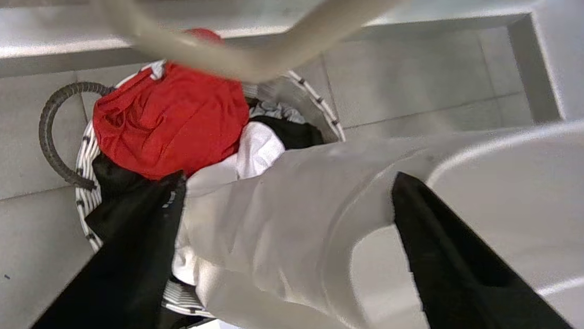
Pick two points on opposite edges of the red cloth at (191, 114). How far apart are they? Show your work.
True size ≈ 19.7 cm
Endpoints: (98, 145), (244, 97)
Apparent size = √((244 − 98)² + (145 − 97)²) = 154 px
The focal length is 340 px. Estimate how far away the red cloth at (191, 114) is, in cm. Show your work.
Distance from the camera = focal length × true size / apparent size = 340 × 19.7 / 154 = 43.5 cm
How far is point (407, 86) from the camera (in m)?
1.013
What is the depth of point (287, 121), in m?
0.530
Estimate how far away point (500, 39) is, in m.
1.168
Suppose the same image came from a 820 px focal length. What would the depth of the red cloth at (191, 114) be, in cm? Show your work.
Distance from the camera = focal length × true size / apparent size = 820 × 19.7 / 154 = 104.9 cm
